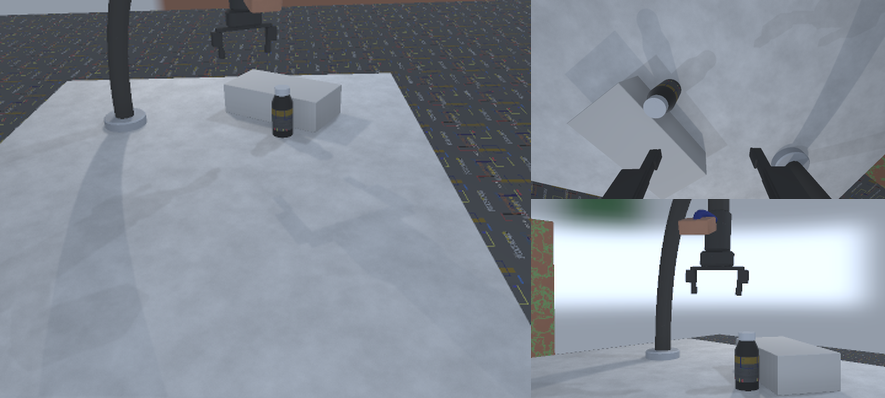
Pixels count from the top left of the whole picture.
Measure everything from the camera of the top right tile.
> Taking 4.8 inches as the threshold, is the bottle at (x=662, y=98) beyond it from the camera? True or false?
True.
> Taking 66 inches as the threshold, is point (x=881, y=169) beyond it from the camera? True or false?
False.
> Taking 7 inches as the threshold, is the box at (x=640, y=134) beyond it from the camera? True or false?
True.
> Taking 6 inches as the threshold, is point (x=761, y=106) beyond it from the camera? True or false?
True.
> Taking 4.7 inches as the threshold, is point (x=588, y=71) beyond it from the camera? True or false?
True.
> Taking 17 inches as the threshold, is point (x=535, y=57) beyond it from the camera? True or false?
False.
